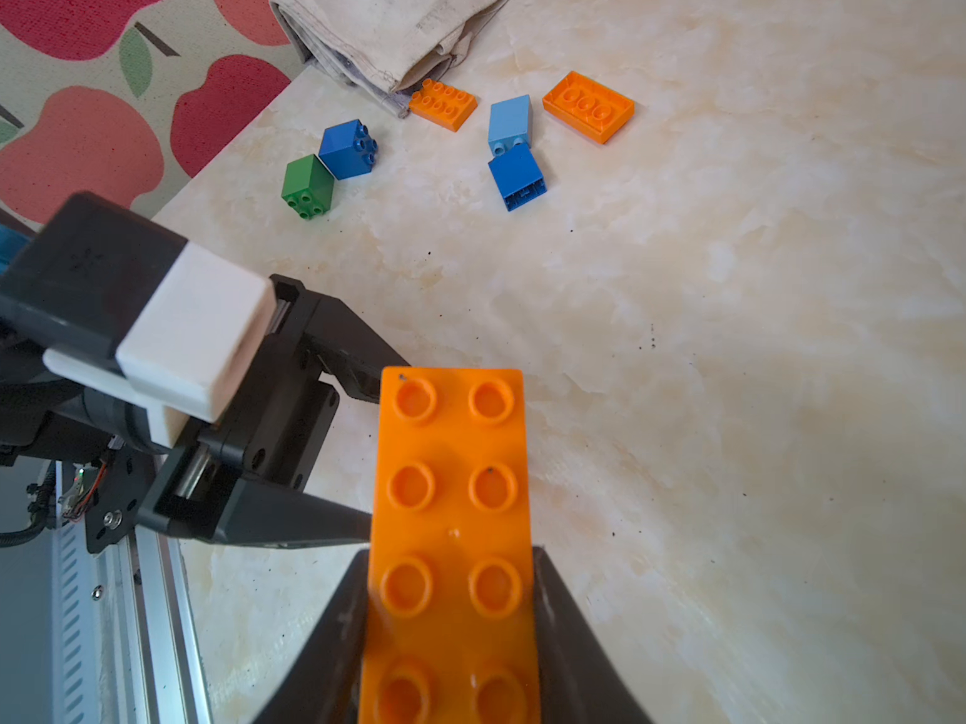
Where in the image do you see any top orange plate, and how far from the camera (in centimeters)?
(x=452, y=480), 8.6cm
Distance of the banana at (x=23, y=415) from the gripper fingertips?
banana not visible
